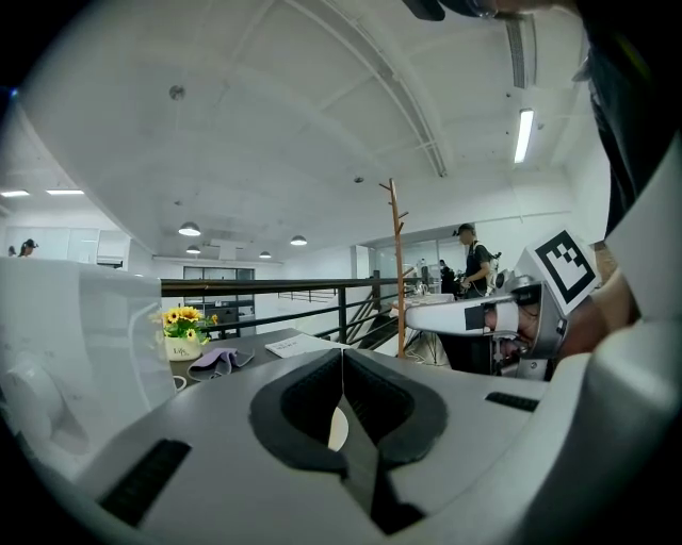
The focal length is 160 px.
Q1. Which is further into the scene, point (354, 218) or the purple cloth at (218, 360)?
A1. point (354, 218)

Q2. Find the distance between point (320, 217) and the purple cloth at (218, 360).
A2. ~5.52 m

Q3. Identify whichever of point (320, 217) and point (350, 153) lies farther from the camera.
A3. point (320, 217)

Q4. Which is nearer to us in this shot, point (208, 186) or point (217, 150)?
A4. point (217, 150)

